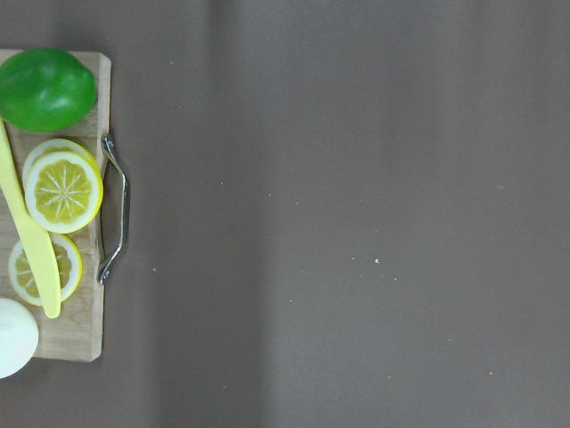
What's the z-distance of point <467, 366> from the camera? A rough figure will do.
32cm
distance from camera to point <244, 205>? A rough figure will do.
33cm
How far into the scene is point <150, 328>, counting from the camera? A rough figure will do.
33cm
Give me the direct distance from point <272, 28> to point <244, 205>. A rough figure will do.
14cm
